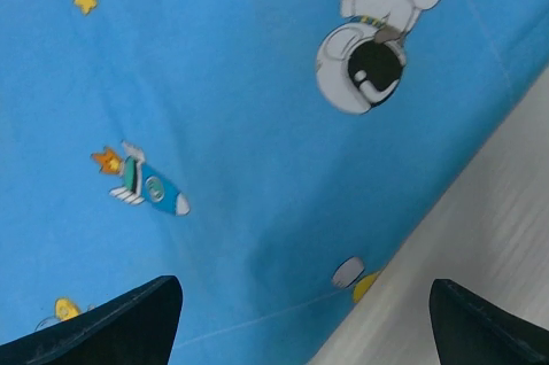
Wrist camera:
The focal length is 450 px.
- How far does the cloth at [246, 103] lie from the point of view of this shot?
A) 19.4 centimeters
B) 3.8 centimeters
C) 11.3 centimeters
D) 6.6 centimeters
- A
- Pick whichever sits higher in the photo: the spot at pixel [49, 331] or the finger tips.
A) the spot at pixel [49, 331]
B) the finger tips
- B
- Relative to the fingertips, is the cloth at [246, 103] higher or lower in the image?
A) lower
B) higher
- B
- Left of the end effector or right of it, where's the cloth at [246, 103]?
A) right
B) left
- B
